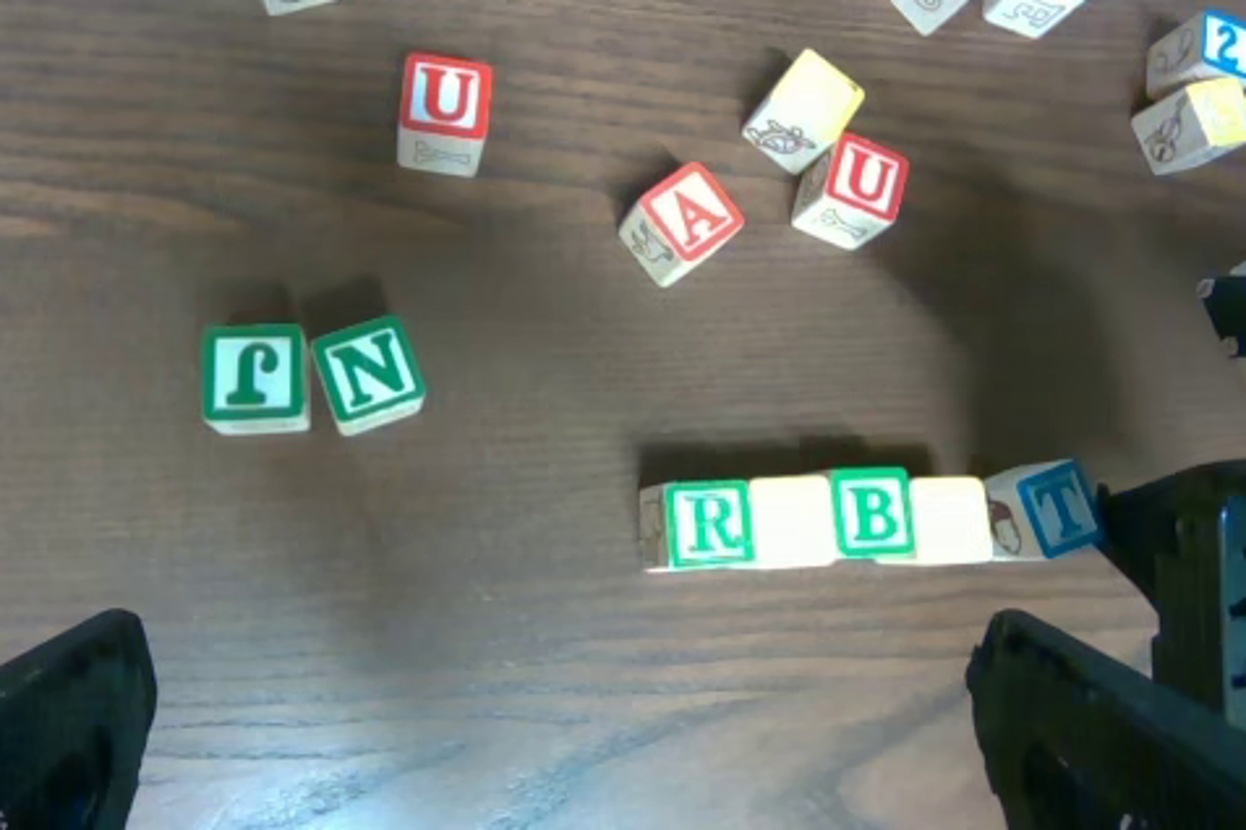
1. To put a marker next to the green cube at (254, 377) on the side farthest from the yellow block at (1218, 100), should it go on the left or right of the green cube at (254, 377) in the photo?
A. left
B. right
A
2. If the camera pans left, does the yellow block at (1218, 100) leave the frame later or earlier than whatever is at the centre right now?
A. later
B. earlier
B
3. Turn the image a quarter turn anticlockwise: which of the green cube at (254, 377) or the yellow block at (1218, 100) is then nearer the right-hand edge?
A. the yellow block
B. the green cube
B
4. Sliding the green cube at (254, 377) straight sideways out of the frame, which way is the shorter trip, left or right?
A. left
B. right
A
